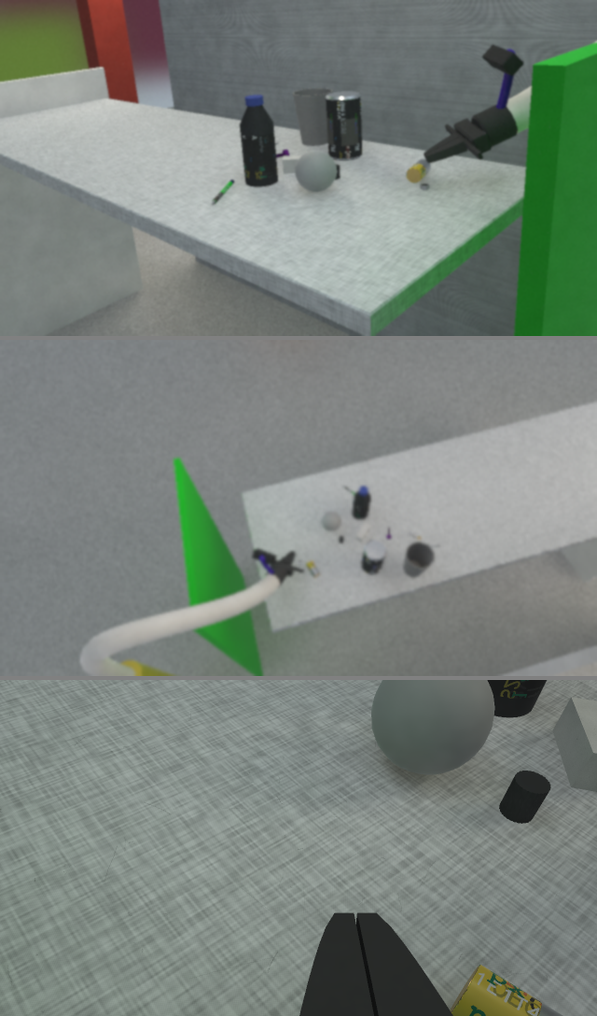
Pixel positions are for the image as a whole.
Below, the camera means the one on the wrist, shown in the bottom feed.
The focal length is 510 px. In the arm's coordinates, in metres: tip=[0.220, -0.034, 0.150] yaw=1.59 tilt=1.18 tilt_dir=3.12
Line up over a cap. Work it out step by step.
Cap: at (524, 797)
Spot straight below the gripper: (328, 1008)
Offset right in the picture ≈ 0.107 m
Offset up in the picture ≈ 0.114 m
Picture right, in the arm's axes = (cos(yaw), sin(yaw)) = (cos(1.59), sin(1.59)) = (-0.019, 1.000)
Picture up, in the arm's axes = (-sin(yaw), cos(yaw)) = (-1.000, -0.019)
Move = offset right × picture right + offset up × picture up = 0.107 × (-0.019, 1.000) + 0.114 × (-1.000, -0.019) = (-0.116, 0.105) m
Goal = tip + move = (0.220, -0.034) + (-0.116, 0.105) = (0.104, 0.071) m
Length of the move = √((-0.116)² + 0.105²) = 0.156 m
Lined up before the move (within 0.02 m)? 0.156 ≥ 0.02, so no
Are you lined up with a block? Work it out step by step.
Block: at (578, 742)
Spot straight below the gripper: (328, 1008)
Offset right in the picture ≈ 0.157 m
Offset up in the picture ≈ 0.167 m
Picture right, in the arm's axes = (cos(yaw), sin(yaw)) = (cos(1.59), sin(1.59)) = (-0.019, 1.000)
Picture up, in the arm's axes = (-sin(yaw), cos(yaw)) = (-1.000, -0.019)
Move = offset right × picture right + offset up × picture up = 0.157 × (-0.019, 1.000) + 0.167 × (-1.000, -0.019) = (-0.170, 0.154) m
Goal = tip + move = (0.220, -0.034) + (-0.170, 0.154) = (0.050, 0.120) m
Length of the move = √((-0.170)² + 0.154²) = 0.229 m
Lined up (within 0.02 m)? 0.229 ≥ 0.02, so no
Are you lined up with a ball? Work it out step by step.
Ball: at (432, 722)
Spot straight below the gripper: (328, 1008)
Offset right in the picture ≈ 0.052 m
Offset up in the picture ≈ 0.131 m
Picture right, in the arm's axes = (cos(yaw), sin(yaw)) = (cos(1.59), sin(1.59)) = (-0.019, 1.000)
Picture up, in the arm's axes = (-sin(yaw), cos(yaw)) = (-1.000, -0.019)
Move = offset right × picture right + offset up × picture up = 0.052 × (-0.019, 1.000) + 0.131 × (-1.000, -0.019) = (-0.132, 0.050) m
Goal = tip + move = (0.220, -0.034) + (-0.132, 0.050) = (0.088, 0.016) m
Length of the move = √((-0.132)² + 0.050²) = 0.141 m
Lined up (within 0.02 m)? 0.141 ≥ 0.02, so no
